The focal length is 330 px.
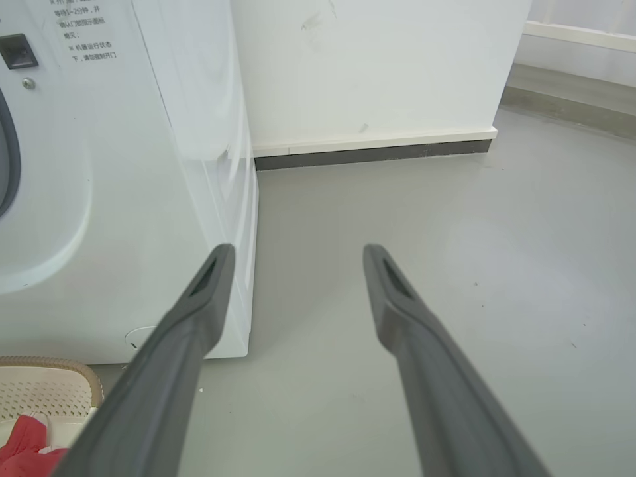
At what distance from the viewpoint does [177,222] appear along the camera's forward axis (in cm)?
31.6

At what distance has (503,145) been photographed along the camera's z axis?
1.05m

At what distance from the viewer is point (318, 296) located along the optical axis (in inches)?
25.81

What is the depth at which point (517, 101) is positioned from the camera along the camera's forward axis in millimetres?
1265

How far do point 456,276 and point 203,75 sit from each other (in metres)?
0.59

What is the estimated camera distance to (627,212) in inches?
32.69

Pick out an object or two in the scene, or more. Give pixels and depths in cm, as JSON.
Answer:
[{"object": "white wall", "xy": [373, 67], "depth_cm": 80.4}]

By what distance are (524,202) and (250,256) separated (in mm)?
702

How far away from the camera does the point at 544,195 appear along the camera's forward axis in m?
0.88

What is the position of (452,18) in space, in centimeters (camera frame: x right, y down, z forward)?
(30.5, -50.0, 74.5)

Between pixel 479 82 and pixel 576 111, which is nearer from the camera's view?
pixel 479 82

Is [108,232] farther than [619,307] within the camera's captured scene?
No

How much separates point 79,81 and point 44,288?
0.905ft

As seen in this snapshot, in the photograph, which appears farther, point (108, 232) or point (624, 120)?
point (624, 120)

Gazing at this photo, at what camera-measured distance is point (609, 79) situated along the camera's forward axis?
1296 mm

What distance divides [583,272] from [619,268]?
83 mm

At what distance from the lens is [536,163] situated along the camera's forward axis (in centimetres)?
97.7

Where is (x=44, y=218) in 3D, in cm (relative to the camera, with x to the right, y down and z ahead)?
(-29.0, -2.1, 31.7)
